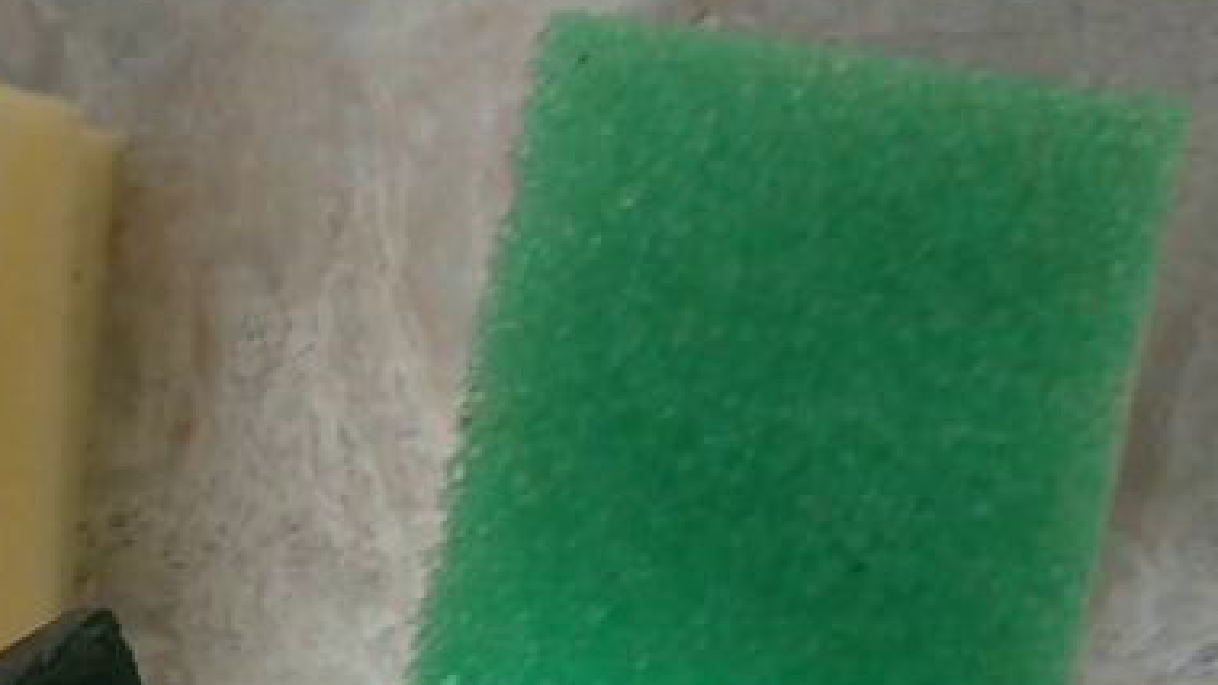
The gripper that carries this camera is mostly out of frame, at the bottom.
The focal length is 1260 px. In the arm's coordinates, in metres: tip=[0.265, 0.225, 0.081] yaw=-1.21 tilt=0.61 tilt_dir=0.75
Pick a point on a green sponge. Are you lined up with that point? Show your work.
Green sponge: pixel (811, 323)
Where the gripper would land if lowered straight down: (792, 598)
Gap right in the image ~ 0.001 m
Gap up in the image ~ 0.026 m
Image right, in the arm's axes = (cos(yaw), sin(yaw)) = (cos(-1.21), sin(-1.21)) = (0.353, -0.936)
Image up, in the arm's axes = (-sin(yaw), cos(yaw)) = (0.936, 0.353)
Move = gap right * image right + gap up * image up = 0.001 * (0.353, -0.936) + 0.026 * (0.936, 0.353) = (0.025, 0.008) m
Goal = tip + move = (0.265, 0.225) + (0.025, 0.008) = (0.290, 0.233) m
Length of the move = sqrt(0.025**2 + 0.008**2) = 0.026 m
Lined up (within 0.02 m)? 0.026 >= 0.02, so no
